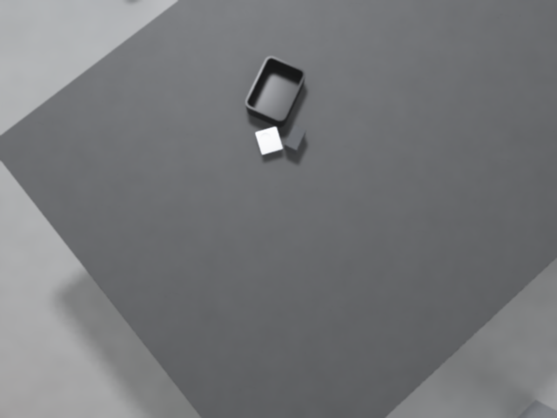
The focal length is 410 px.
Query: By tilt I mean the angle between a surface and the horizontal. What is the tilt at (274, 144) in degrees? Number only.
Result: 0
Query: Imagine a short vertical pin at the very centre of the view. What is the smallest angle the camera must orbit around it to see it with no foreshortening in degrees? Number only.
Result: 82
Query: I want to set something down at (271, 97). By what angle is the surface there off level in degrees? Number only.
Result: 0
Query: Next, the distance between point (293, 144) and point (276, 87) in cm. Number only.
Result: 18.1
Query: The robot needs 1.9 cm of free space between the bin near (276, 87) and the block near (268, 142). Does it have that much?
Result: no
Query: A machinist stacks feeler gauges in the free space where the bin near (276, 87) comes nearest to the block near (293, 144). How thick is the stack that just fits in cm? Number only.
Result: 2.8
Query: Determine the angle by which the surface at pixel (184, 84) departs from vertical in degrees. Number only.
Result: 90
